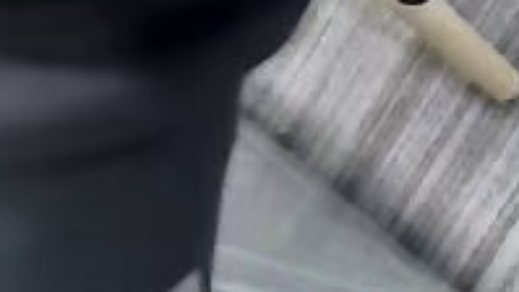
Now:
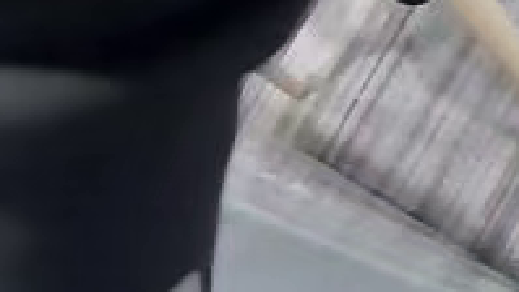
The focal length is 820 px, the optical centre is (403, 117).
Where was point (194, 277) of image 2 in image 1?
on the gripper
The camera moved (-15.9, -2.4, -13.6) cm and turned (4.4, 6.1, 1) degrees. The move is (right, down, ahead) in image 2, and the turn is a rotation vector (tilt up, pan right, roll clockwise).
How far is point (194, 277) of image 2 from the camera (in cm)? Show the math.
In image 1: it moves with the camera, so can't triangulate
Depth by eye ~ 6.9 cm
